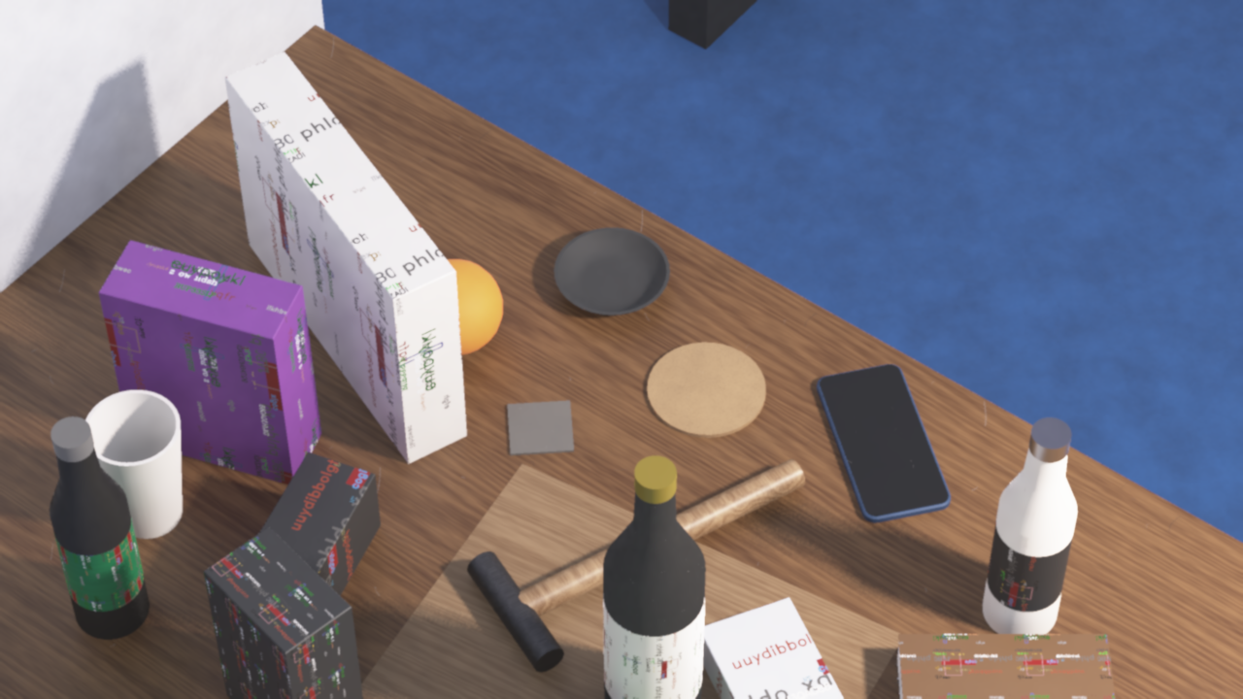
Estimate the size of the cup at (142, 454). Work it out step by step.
True span ≈ 12.6 cm
Endpoints: (124, 391), (166, 532)
Span in pixels = √((166 - 124)² + (532 - 391)²) = 147 px
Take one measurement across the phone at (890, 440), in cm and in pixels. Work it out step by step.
True span ≈ 7.5 cm
Endpoints: (842, 458), (923, 428)
Span in pixels = √((923 - 842)² + (458 - 428)²) = 86 px
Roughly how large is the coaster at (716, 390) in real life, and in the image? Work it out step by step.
True span ≈ 10.0 cm
Endpoints: (648, 390), (765, 390)
Span in pixels = 765 - 648 = 117 px
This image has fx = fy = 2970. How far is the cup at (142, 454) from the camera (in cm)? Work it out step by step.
Depth = focal length · true span / span in pixels = 2970 · 12.6 / 147 = 254.6 cm
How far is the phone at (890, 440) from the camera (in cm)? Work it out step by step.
Depth = focal length · true span / span in pixels = 2970 · 7.5 / 86 = 259.0 cm
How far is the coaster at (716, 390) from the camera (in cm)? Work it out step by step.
Depth = focal length · true span / span in pixels = 2970 · 10.0 / 117 = 253.8 cm
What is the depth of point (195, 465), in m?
2.489
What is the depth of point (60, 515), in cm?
226.8
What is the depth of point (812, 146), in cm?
370.4
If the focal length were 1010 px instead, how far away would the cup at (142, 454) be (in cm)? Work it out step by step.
Depth = focal length · true span / span in pixels = 1010 · 12.6 / 147 = 86.6 cm
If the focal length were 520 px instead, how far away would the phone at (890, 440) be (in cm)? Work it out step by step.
Depth = focal length · true span / span in pixels = 520 · 7.5 / 86 = 45.3 cm
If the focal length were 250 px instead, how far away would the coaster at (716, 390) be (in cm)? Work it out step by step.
Depth = focal length · true span / span in pixels = 250 · 10.0 / 117 = 21.4 cm
